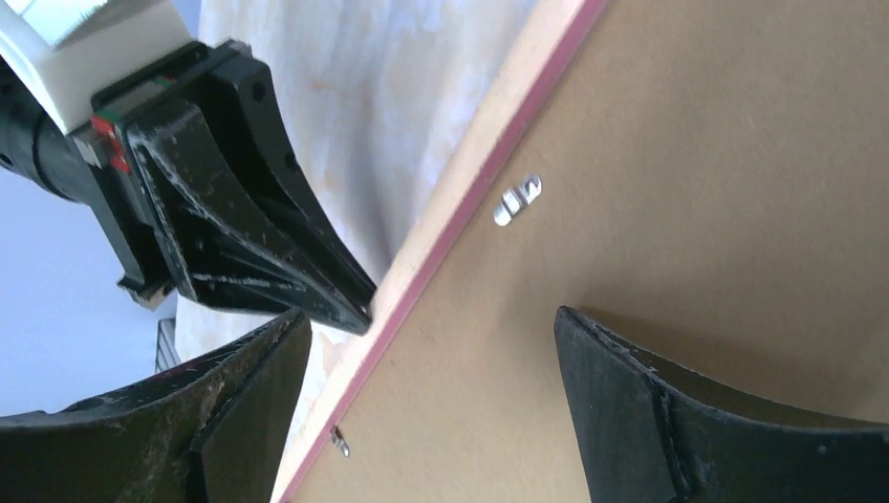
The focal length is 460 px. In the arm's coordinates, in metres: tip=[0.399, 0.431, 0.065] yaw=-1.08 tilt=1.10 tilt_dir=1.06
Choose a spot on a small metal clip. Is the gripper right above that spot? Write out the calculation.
Small metal clip: pixel (520, 196)
Where the gripper would land: (510, 305)
Offset right in the image ≈ 0.009 m
Offset up in the image ≈ 0.042 m
Image right, in the arm's axes = (cos(yaw), sin(yaw)) = (cos(-1.08), sin(-1.08)) = (0.471, -0.882)
Image up, in the arm's axes = (-sin(yaw), cos(yaw)) = (0.882, 0.471)
Move = offset right * image right + offset up * image up = 0.009 * (0.471, -0.882) + 0.042 * (0.882, 0.471) = (0.041, 0.012) m
Goal = tip + move = (0.399, 0.431) + (0.041, 0.012) = (0.440, 0.443) m
Distance to move = sqrt(0.041^2 + 0.012^2) = 0.043 m
Lined up (within 0.02 m)? 0.043 >= 0.02, so no
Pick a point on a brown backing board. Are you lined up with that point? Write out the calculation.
Brown backing board: pixel (701, 230)
Where the gripper would land: (510, 305)
Offset right in the image ≈ 0.068 m
Offset up in the image ≈ 0.028 m
Image right, in the arm's axes = (cos(yaw), sin(yaw)) = (cos(-1.08), sin(-1.08)) = (0.471, -0.882)
Image up, in the arm's axes = (-sin(yaw), cos(yaw)) = (0.882, 0.471)
Move = offset right * image right + offset up * image up = 0.068 * (0.471, -0.882) + 0.028 * (0.882, 0.471) = (0.057, -0.047) m
Goal = tip + move = (0.399, 0.431) + (0.057, -0.047) = (0.456, 0.384) m
Distance to move = sqrt(0.057^2 + (-0.047)^2) = 0.074 m
Lined up (within 0.02 m)? 0.074 >= 0.02, so no
